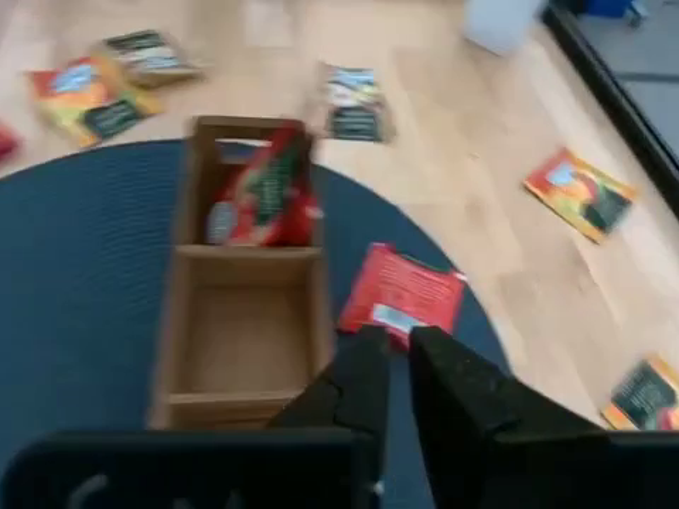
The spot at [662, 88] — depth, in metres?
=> 2.058
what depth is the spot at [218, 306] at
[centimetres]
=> 26.3
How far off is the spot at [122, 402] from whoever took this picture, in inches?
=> 9.3
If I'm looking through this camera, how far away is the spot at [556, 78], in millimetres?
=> 461
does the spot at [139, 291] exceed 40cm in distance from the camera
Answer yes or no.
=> no
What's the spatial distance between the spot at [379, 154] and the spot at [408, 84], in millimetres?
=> 100
